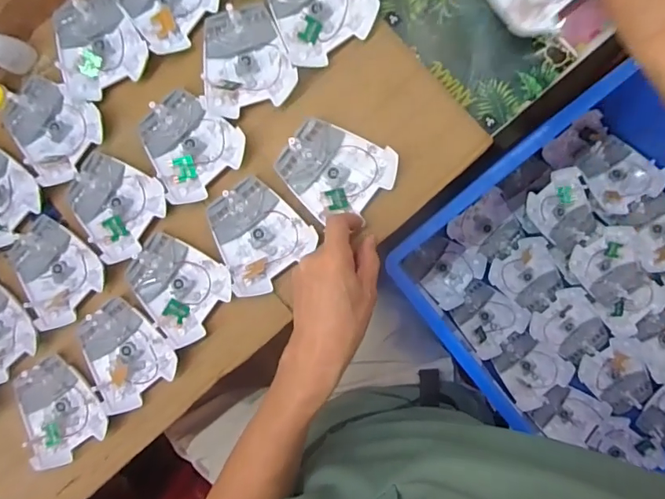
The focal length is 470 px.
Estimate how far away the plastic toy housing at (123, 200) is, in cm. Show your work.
Endpoints: (158, 181), (101, 259)
Real span: about 10.5 cm
Apparent span = sqrt((158 - 101)^2 + (259 - 181)^2) = 97 px
Depth = focal length * real span / apparent span = 470 * 10.5 / 97 = 50.9 cm
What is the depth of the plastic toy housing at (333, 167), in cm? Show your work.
Endpoints: (299, 128), (370, 200)
Real span: about 10.3 cm
Apparent span = sqrt((370 - 299)^2 + (200 - 128)^2) = 101 px
Depth = focal length * real span / apparent span = 470 * 10.3 / 101 = 47.9 cm
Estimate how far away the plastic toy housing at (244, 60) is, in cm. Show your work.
Endpoints: (230, 4), (230, 119)
Real span: about 12.0 cm
Apparent span = 119 - 4 = 115 px
Depth = focal length * real span / apparent span = 470 * 12.0 / 115 = 49.0 cm
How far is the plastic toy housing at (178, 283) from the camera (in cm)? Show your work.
Endpoints: (147, 240), (229, 301)
Real span: about 11.0 cm
Apparent span = sqrt((229 - 147)^2 + (301 - 240)^2) = 102 px
Depth = focal length * real span / apparent span = 470 * 11.0 / 102 = 50.7 cm
